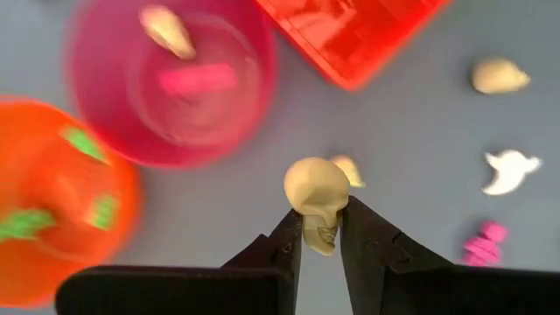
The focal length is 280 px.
[INFO] the spot at pixel column 355, row 282 observed depth: 74 mm.
[INFO] the spot at pixel column 332, row 295 observed depth: 201 mm.
[INFO] the pink bowl at column 171, row 83 observed depth: 200 mm.
[INFO] the cream skull at column 317, row 190 observed depth: 89 mm.
[INFO] the spot at pixel column 480, row 162 observed depth: 194 mm.
